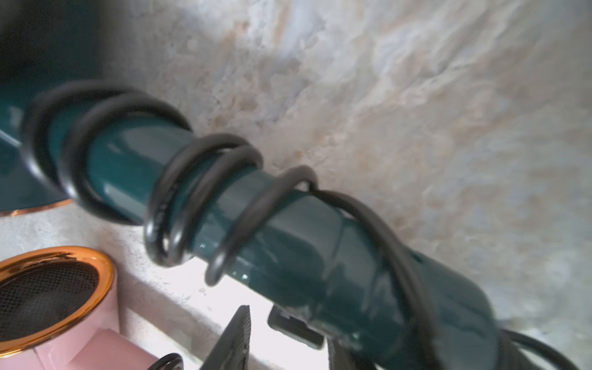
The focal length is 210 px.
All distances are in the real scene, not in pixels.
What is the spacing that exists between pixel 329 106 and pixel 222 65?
0.164ft

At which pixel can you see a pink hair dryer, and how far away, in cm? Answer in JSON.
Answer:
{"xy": [63, 349], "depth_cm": 12.8}

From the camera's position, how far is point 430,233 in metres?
0.080

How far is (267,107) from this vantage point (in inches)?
3.48

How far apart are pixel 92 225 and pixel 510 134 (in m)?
0.248

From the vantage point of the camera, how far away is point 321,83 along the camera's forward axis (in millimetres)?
79

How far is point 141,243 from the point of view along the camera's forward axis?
14.8 cm

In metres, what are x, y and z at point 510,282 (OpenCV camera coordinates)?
(0.082, 0.029, 0.076)

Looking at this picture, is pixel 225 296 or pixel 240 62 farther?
pixel 225 296

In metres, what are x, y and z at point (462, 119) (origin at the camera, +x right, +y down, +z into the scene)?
(0.057, -0.023, 0.067)

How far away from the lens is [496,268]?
7.6 centimetres

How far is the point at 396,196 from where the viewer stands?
8.1 cm

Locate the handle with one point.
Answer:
(304, 249)

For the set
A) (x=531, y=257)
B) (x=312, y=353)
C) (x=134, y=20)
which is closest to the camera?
(x=531, y=257)

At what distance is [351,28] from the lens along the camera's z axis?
0.071 meters

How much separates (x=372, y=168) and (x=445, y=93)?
0.031 metres

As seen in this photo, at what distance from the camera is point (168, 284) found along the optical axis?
15.1 cm

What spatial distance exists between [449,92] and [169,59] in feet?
0.380

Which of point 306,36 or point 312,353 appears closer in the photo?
point 306,36
